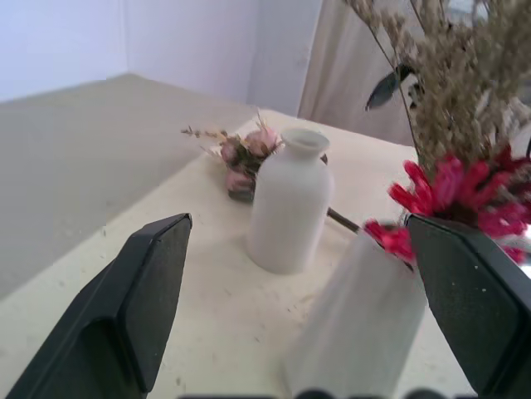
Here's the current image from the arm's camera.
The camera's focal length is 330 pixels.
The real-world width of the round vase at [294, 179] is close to 7.1 centimeters.
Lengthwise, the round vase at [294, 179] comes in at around 14.7 centimeters.
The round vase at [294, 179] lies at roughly 28.9 centimeters from the camera.
